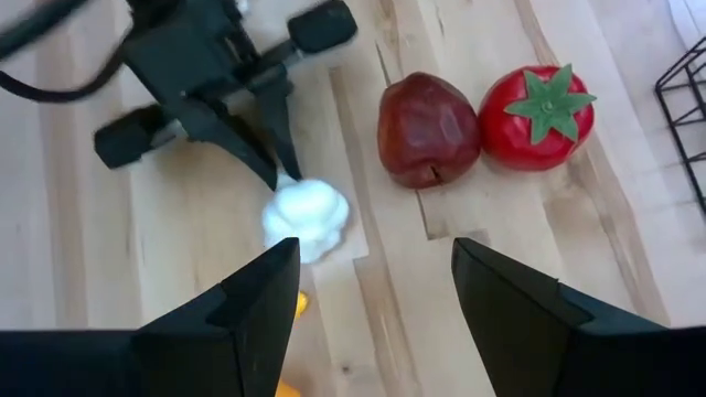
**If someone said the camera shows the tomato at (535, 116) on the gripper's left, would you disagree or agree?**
disagree

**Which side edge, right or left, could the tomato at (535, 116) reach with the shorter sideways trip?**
right

